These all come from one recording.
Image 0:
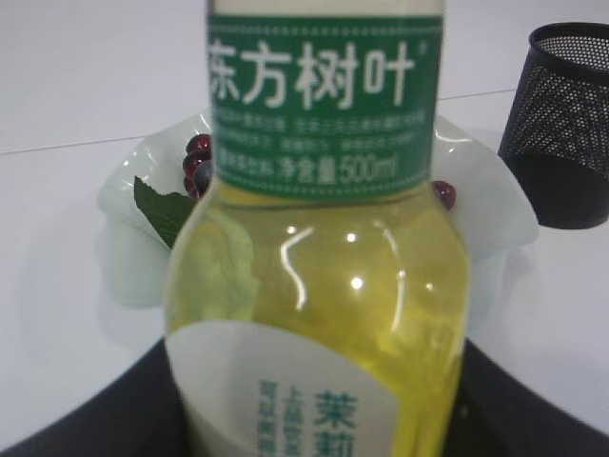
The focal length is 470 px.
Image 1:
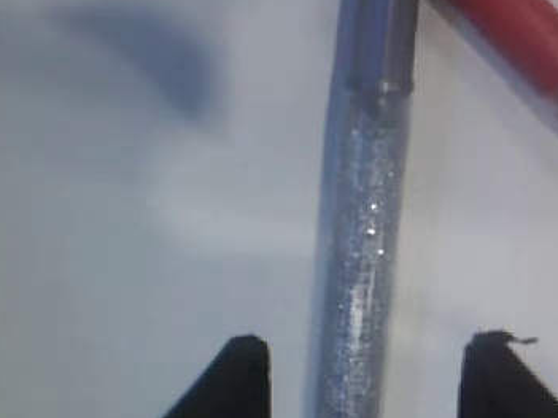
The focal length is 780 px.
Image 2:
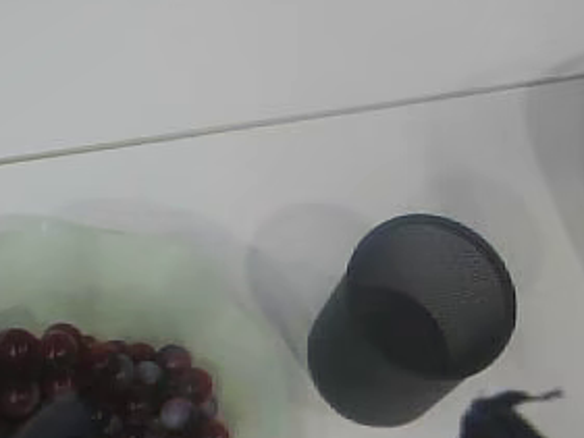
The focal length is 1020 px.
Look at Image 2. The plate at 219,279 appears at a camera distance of 22.7 inches.
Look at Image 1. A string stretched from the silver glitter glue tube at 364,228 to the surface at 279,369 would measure 1.6 inches.
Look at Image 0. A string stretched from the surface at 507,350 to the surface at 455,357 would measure 6.3 inches.
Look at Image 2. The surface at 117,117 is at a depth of 24.0 inches.
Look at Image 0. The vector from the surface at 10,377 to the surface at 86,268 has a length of 2.8 inches.
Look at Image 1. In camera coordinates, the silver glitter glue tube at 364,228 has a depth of 6.3 inches.
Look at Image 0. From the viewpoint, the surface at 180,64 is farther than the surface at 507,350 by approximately 11.7 inches.
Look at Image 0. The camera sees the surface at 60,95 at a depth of 18.5 inches.
